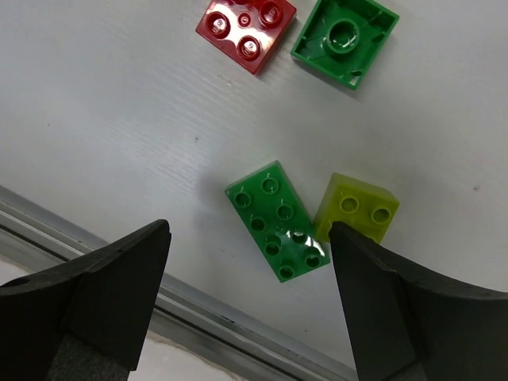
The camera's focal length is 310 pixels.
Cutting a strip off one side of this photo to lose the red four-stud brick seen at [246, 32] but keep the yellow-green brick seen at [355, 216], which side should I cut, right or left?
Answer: left
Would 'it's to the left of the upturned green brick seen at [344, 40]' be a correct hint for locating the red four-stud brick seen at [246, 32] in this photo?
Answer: yes
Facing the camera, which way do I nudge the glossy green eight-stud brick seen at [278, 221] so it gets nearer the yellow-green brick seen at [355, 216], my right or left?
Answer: left
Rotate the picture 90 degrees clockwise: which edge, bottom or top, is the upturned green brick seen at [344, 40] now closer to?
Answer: bottom
